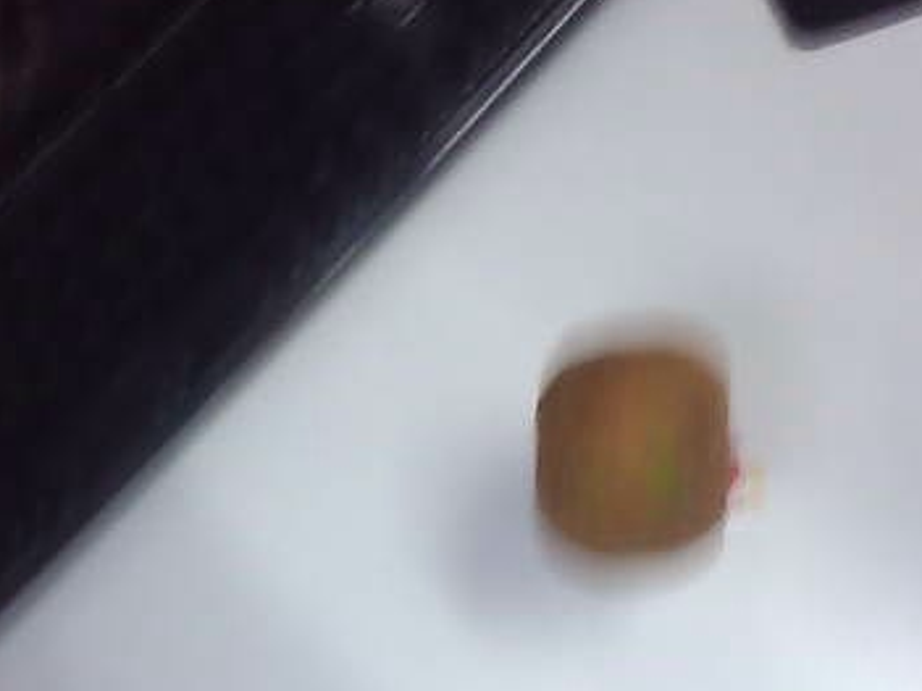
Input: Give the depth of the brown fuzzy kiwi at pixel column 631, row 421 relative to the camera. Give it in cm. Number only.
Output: 30.7
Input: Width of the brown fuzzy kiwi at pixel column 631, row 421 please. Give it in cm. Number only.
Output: 5.4
